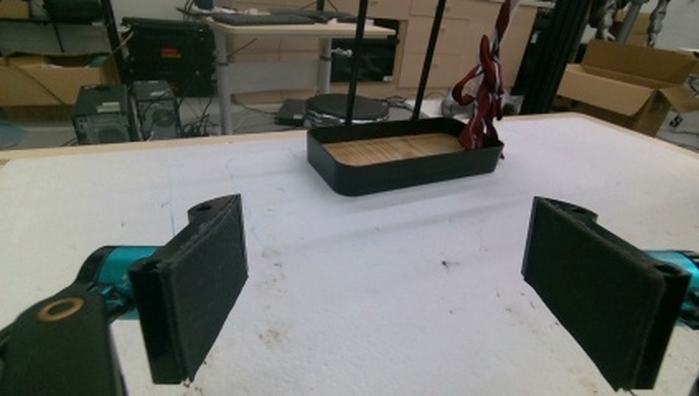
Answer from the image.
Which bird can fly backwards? The hummingbird.
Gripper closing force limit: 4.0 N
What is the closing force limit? The gripper's closing force limit is 4.0 N.
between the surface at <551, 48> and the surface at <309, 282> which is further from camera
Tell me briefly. I think the surface at <551, 48>.
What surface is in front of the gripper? It is a white tabletop with a few dark marks and smudges.
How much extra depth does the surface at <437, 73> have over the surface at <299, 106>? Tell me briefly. It's 52cm farther away.
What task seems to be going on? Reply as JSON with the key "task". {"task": "handling a red and white cloth-like item at a black rack"}
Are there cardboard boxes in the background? Yes, there are.
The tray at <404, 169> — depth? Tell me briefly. It's 34cm away.
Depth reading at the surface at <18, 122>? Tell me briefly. The depth is 206cm.
